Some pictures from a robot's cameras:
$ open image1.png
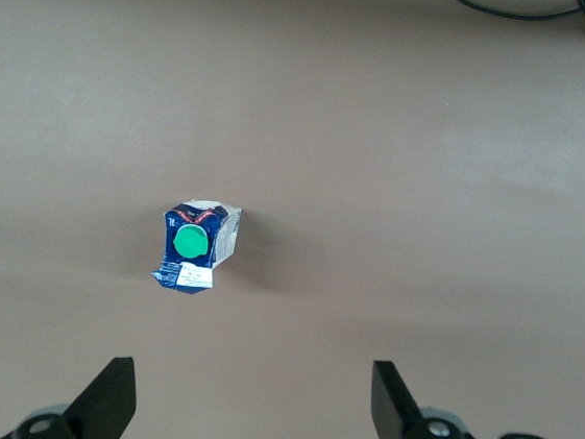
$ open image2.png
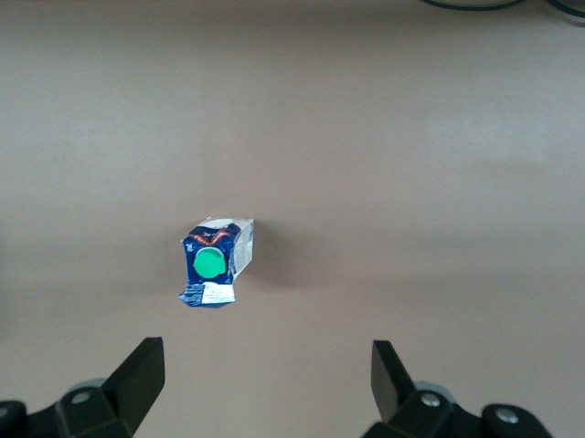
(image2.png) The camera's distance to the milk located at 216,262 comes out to 15 inches.
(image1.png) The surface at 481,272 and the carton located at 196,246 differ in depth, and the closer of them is the carton located at 196,246.
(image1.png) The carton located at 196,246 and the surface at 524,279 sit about 20 inches from each other.
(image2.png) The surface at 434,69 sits 22 inches from the camera.
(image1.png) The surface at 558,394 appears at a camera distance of 25 inches.
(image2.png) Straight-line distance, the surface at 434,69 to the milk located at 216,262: 18 inches.
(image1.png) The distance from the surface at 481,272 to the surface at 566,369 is 8 inches.
